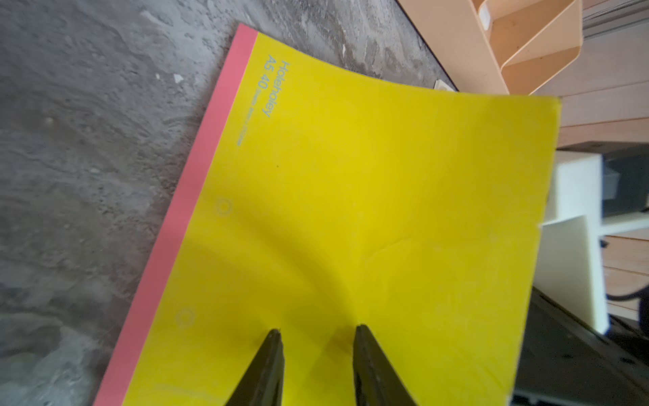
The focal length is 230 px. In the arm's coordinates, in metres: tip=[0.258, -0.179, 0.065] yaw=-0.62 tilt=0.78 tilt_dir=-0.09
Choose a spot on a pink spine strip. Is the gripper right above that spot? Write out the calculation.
Pink spine strip: at (182, 225)
Spot straight below the gripper: (294, 316)
Gap right in the picture ≈ -0.039 m
Gap up in the picture ≈ 0.042 m
Picture right, in the arm's axes = (cos(yaw), sin(yaw)) = (cos(-0.62), sin(-0.62)) = (0.814, -0.581)
Picture up, in the arm's axes = (-sin(yaw), cos(yaw)) = (0.581, 0.814)
Move = gap right · picture right + gap up · picture up = -0.039 · (0.814, -0.581) + 0.042 · (0.581, 0.814) = (-0.007, 0.057) m
Target = tip + move = (0.258, -0.179) + (-0.007, 0.057) = (0.251, -0.122) m
Length of the move = √((-0.007)² + 0.057²) = 0.057 m
Lined up (within 0.02 m)? 0.057 ≥ 0.02, so no
